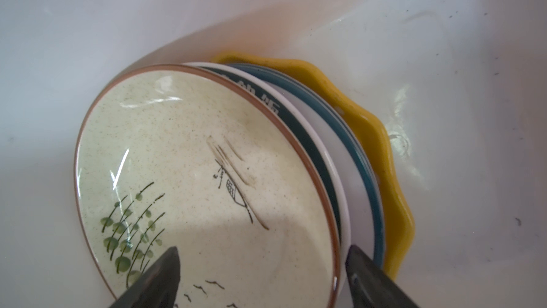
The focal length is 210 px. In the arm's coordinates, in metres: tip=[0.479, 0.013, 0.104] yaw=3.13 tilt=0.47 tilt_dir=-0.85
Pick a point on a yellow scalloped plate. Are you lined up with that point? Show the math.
Yellow scalloped plate: at (367, 126)
Going straight down, the gripper lands at: (272, 231)
Gap right in the picture: about 0.046 m
Gap up in the picture: about 0.056 m
Picture right, in the arm's axes = (cos(yaw), sin(yaw)) = (cos(3.13), sin(3.13)) = (-1.000, 0.012)
Picture up, in the arm's axes = (-sin(yaw), cos(yaw)) = (-0.012, -1.000)
Move = gap right * picture right + gap up * picture up = 0.046 * (-1.000, 0.012) + 0.056 * (-0.012, -1.000) = (-0.047, -0.055) m
Goal = tip + move = (0.479, 0.013) + (-0.047, -0.055) = (0.432, -0.042) m
Length of the move = sqrt((-0.047)^2 + (-0.055)^2) = 0.072 m
Lined up (within 0.02 m)? 0.072 >= 0.02, so no
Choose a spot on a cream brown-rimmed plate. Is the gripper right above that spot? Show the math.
Cream brown-rimmed plate: at (197, 176)
Going straight down, the gripper lands at: (272, 231)
Gap right in the picture: about -0.052 m
Gap up in the picture: about 0.024 m
Picture right, in the arm's axes = (cos(yaw), sin(yaw)) = (cos(3.13), sin(3.13)) = (-1.000, 0.012)
Picture up, in the arm's axes = (-sin(yaw), cos(yaw)) = (-0.012, -1.000)
Move = gap right * picture right + gap up * picture up = -0.052 * (-1.000, 0.012) + 0.024 * (-0.012, -1.000) = (0.052, -0.025) m
Goal = tip + move = (0.479, 0.013) + (0.052, -0.025) = (0.531, -0.012) m
Length of the move = sqrt(0.052^2 + (-0.025)^2) = 0.058 m
Lined up (within 0.02 m)? 0.058 >= 0.02, so no
